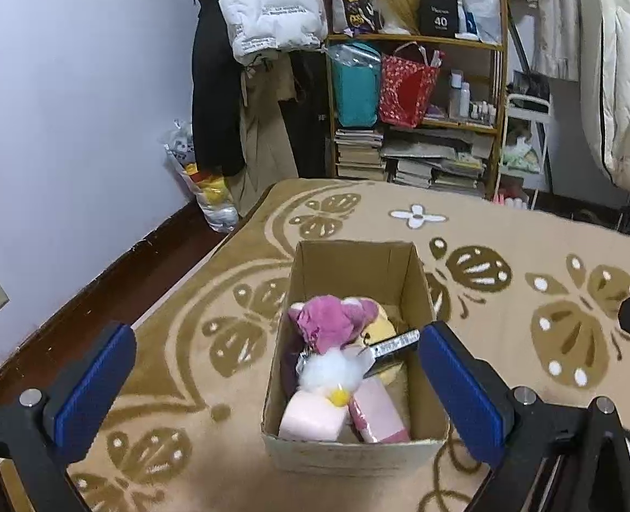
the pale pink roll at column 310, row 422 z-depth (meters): 0.257
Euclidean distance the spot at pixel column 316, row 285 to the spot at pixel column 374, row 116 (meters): 0.943
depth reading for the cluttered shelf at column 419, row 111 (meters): 1.092
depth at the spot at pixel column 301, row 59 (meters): 1.231
